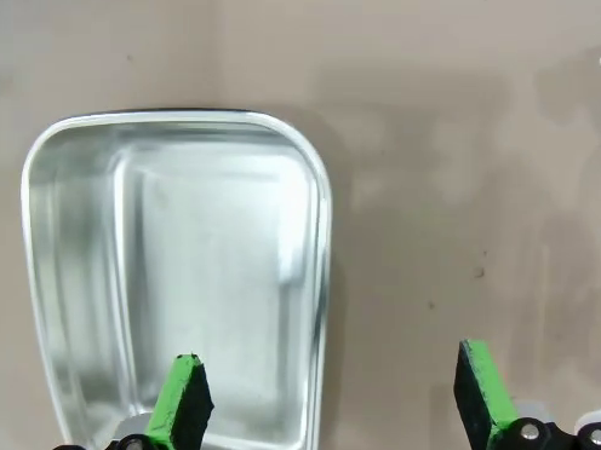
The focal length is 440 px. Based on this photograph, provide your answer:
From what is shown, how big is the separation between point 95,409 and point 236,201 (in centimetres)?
14.0

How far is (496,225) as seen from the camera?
7.05 inches

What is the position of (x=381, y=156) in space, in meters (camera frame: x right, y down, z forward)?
(0.034, -0.029, 0.183)

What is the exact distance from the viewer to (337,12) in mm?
174

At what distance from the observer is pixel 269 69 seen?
0.185m

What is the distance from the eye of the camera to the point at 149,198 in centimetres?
20.6

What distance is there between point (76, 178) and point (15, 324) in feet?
0.446

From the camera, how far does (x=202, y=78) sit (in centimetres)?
19.1

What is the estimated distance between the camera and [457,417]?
0.656 ft

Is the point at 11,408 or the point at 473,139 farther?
the point at 11,408

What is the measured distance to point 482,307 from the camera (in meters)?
0.187

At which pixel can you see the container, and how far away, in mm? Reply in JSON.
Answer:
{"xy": [178, 282], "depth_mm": 212}

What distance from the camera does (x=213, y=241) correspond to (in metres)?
0.203

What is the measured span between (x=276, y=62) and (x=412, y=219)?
90 millimetres

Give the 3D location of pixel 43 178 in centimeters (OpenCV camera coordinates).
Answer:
(-10.8, -2.1, 16.2)

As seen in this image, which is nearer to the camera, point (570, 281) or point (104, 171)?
point (570, 281)

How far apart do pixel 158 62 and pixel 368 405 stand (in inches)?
7.78
